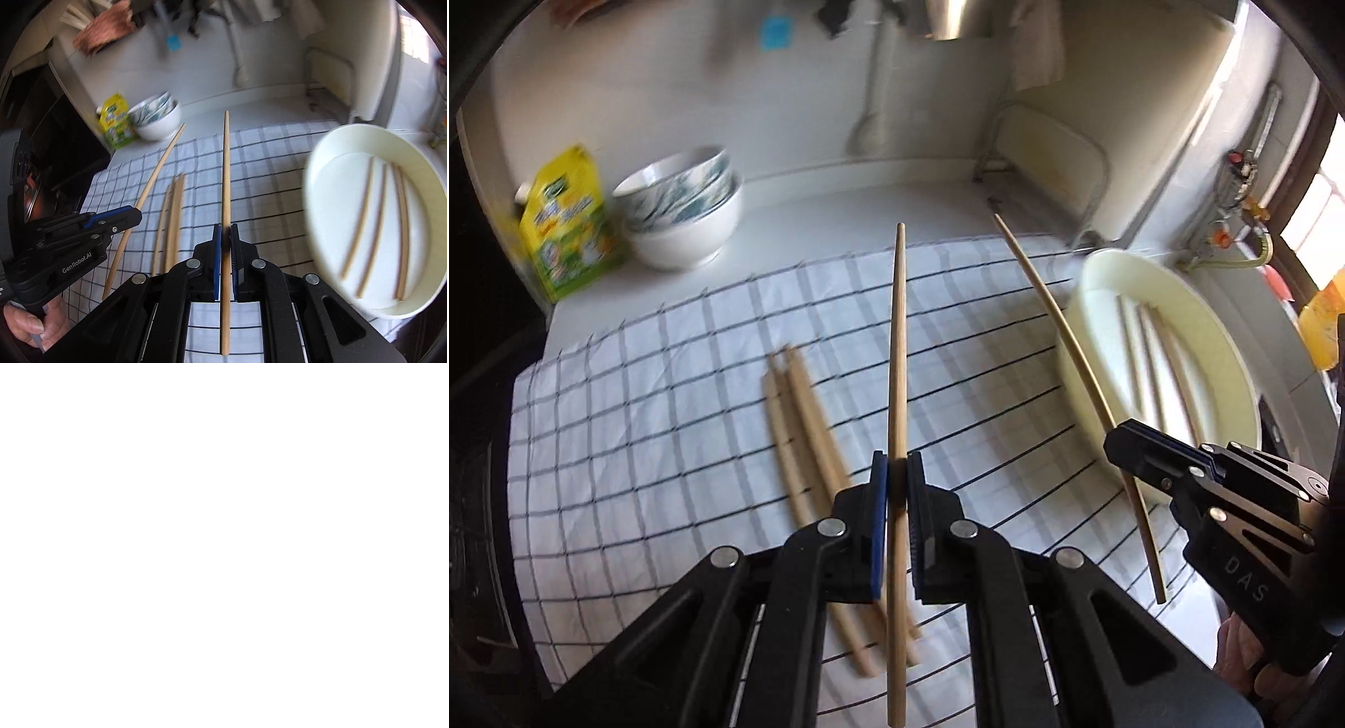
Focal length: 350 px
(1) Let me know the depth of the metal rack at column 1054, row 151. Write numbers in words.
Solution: fourteen inches
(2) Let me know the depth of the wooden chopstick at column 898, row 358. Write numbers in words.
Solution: six inches
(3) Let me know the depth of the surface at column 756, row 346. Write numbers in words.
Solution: eleven inches
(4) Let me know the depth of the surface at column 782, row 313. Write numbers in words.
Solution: twelve inches
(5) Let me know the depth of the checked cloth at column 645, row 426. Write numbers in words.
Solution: nine inches
